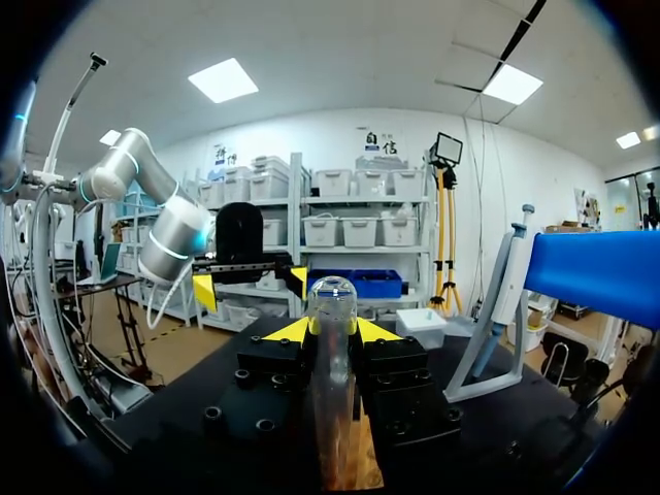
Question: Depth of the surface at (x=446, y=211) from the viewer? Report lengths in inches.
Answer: 82.8 in

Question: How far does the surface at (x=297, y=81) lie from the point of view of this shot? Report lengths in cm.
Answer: 182.2 cm

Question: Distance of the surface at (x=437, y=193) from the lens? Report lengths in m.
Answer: 1.697 m

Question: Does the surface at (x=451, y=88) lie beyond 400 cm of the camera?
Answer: no

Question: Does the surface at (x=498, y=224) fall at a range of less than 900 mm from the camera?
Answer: no

